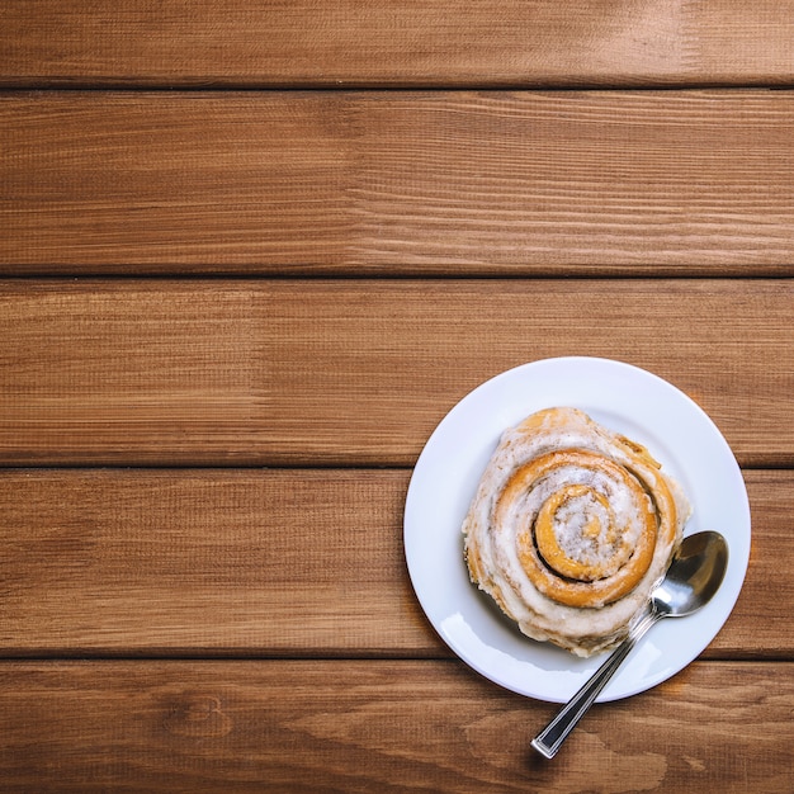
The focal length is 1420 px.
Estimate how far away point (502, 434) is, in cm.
72.2
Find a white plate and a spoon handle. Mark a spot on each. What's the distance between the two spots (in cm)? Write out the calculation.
White plate: at (461, 480), depth ≈ 72.8 cm
Spoon handle: at (589, 693), depth ≈ 70.6 cm
Offset in the image plane ≈ 12.2 cm
Depth offset = 72.8 - 70.6 = 2.2 cm
Straight-line distance = √(offset in the image plane² + depth offset²) = √(12.2² + 2.2²) = 12.4 cm
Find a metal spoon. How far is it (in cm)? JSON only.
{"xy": [663, 604], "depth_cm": 71.1}
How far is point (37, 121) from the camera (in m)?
0.771
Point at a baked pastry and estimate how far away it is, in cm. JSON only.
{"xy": [572, 529], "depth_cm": 69.1}
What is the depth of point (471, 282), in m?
0.756
